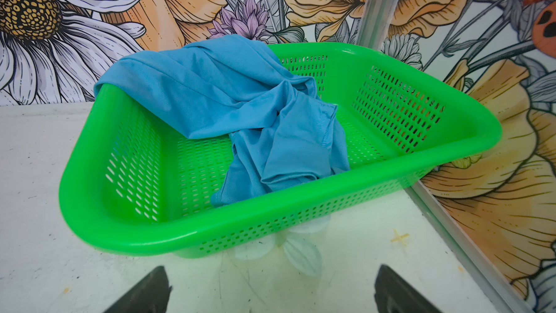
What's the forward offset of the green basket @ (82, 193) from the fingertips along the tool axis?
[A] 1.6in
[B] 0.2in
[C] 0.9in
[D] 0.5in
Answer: [A]
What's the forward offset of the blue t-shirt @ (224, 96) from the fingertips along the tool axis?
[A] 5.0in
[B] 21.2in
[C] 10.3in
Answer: [C]
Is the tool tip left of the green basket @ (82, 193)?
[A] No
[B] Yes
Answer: [A]
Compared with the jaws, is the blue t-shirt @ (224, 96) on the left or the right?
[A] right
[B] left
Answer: [B]
